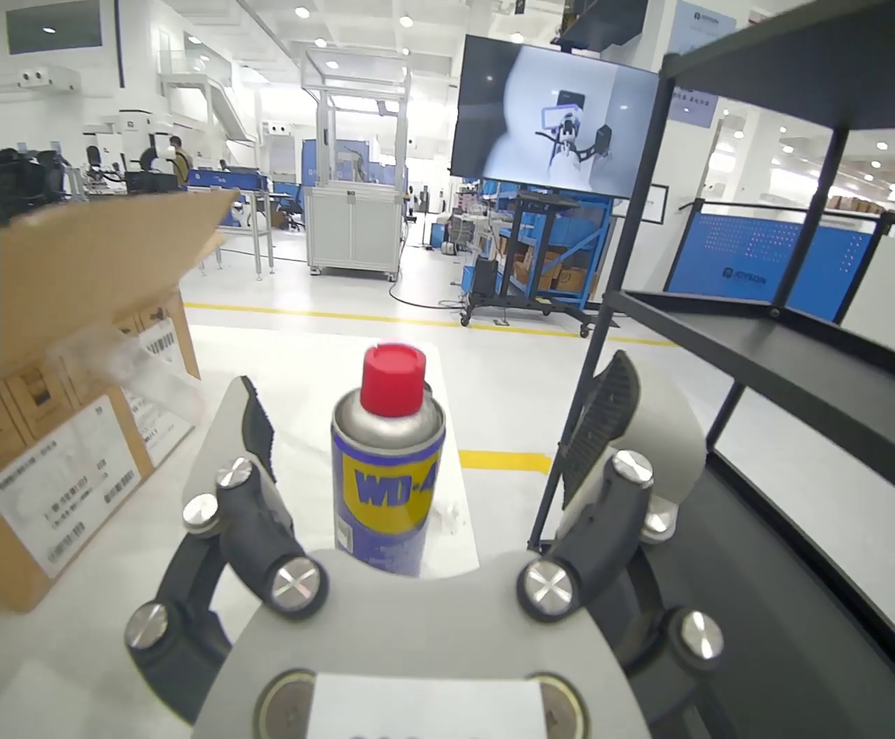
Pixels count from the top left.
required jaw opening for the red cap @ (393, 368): 3.0 centimetres
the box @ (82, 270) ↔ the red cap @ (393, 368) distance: 19.1 centimetres
